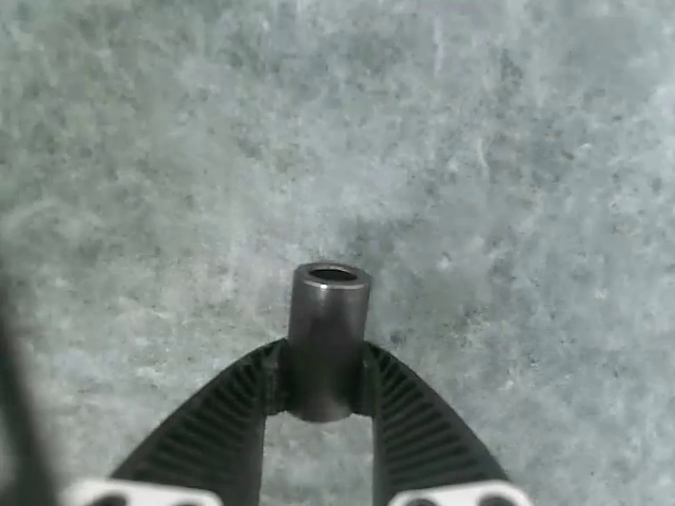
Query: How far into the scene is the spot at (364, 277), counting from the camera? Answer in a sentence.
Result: Along the camera's viewing axis, the spot at (364, 277) is 117 millimetres out.
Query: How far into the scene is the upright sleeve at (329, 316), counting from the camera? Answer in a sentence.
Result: Along the camera's viewing axis, the upright sleeve at (329, 316) is 111 millimetres out.
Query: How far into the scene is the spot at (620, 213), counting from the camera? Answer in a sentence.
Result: Along the camera's viewing axis, the spot at (620, 213) is 142 millimetres out.
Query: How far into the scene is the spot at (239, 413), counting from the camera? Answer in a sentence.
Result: Along the camera's viewing axis, the spot at (239, 413) is 94 millimetres out.
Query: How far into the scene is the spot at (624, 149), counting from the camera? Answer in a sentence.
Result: Along the camera's viewing axis, the spot at (624, 149) is 138 millimetres out.
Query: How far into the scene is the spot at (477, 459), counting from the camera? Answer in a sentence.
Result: Along the camera's viewing axis, the spot at (477, 459) is 82 millimetres out.
